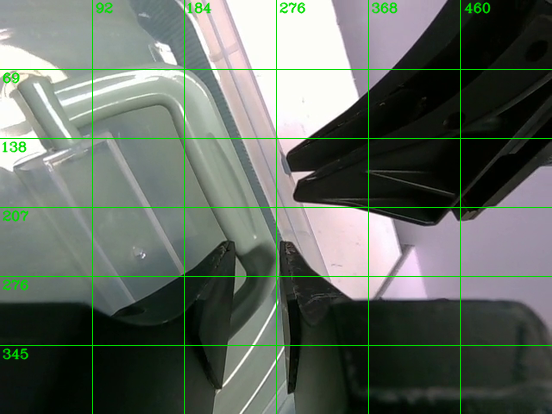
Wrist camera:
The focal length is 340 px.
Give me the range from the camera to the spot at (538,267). About 66.4 cm
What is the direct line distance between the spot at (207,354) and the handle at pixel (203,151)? About 8.0 cm
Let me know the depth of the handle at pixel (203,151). About 13.7 cm
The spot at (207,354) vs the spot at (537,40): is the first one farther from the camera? Nope
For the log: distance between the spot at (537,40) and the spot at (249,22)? About 39.1 cm
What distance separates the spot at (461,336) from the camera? About 3.1 cm
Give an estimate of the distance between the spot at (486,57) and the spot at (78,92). About 17.5 cm
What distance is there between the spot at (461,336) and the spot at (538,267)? About 82.3 cm
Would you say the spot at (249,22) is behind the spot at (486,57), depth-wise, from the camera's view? Yep
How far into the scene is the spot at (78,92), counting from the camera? About 11.2 cm
